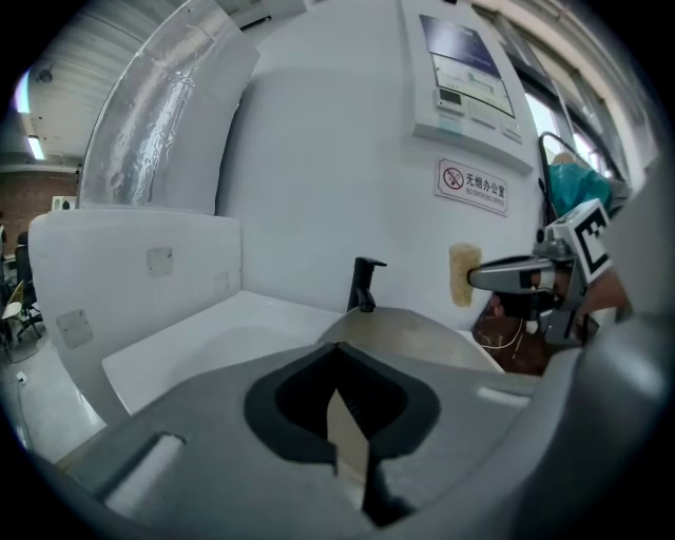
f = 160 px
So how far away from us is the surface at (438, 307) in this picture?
40.3 cm.
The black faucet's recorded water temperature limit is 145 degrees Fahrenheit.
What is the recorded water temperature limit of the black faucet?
145 degrees Fahrenheit
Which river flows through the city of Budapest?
The Danube
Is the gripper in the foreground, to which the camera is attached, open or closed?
It is unclear from this view.
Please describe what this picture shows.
A wide-angle view from a gripper-mounted camera shows a white sink area with a black faucet against a pale wall, with another gripper device at the right holding a yellowish, sponge-like object.
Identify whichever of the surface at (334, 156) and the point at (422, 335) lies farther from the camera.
The surface at (334, 156).
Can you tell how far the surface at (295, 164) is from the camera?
40.7 cm.
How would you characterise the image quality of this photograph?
The image shows strong fisheye distortion with dark corners and is slightly soft.
